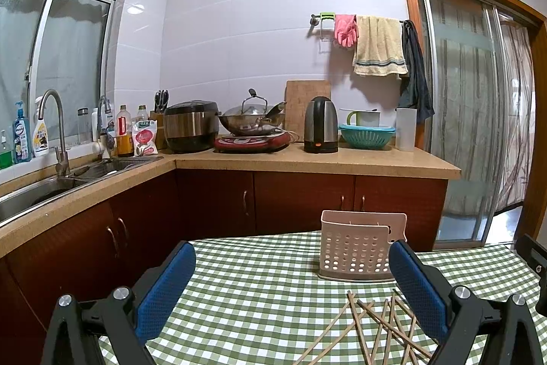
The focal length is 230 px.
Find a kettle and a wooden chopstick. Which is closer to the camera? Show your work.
Kettle: at (321, 115), depth ≈ 89.5 cm
Wooden chopstick: at (372, 303), depth ≈ 39.6 cm
Comparison: 39.6 < 89.5
Answer: wooden chopstick
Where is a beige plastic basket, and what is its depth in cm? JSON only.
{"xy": [355, 240], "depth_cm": 44.7}
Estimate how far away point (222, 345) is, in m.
0.30
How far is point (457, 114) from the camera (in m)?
1.36
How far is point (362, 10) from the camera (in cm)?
108.9
